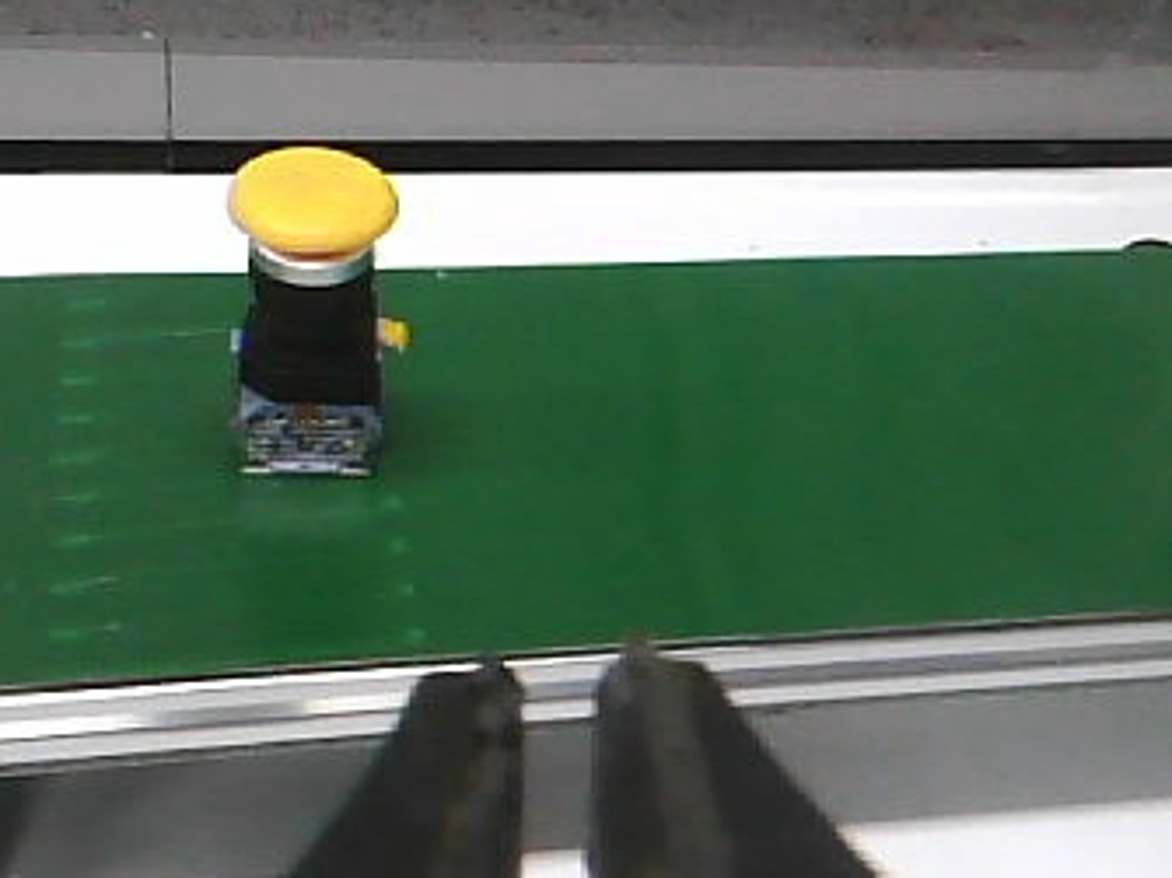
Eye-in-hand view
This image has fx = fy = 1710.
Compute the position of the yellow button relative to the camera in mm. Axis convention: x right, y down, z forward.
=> [-52, -40, 386]
